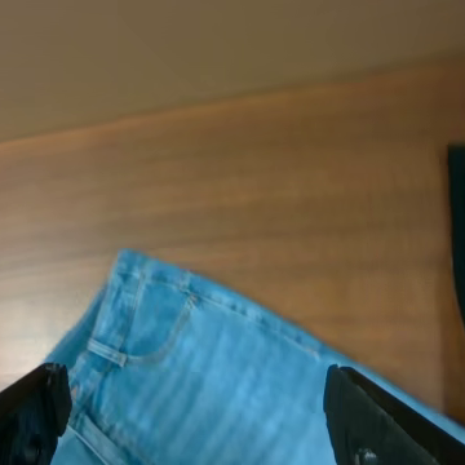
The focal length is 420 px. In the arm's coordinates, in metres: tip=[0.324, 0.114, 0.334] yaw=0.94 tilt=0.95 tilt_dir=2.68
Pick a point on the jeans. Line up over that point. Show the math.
Jeans: at (198, 373)
Spot straight below the gripper: (281, 441)
Gap right in the image: about -0.080 m
Gap up in the image: about 0.064 m
Image right, in the arm's axes = (cos(yaw), sin(yaw)) = (cos(0.94), sin(0.94)) = (0.590, 0.808)
Image up, in the arm's axes = (-sin(yaw), cos(yaw)) = (-0.808, 0.590)
Move = gap right * image right + gap up * image up = -0.080 * (0.590, 0.808) + 0.064 * (-0.808, 0.590) = (-0.099, -0.027) m
Target = tip + move = (0.324, 0.114) + (-0.099, -0.027) = (0.225, 0.087) m
Length of the move = sqrt((-0.099)^2 + (-0.027)^2) = 0.103 m
Lined up before the move (within 0.02 m)? 0.103 >= 0.02, so no
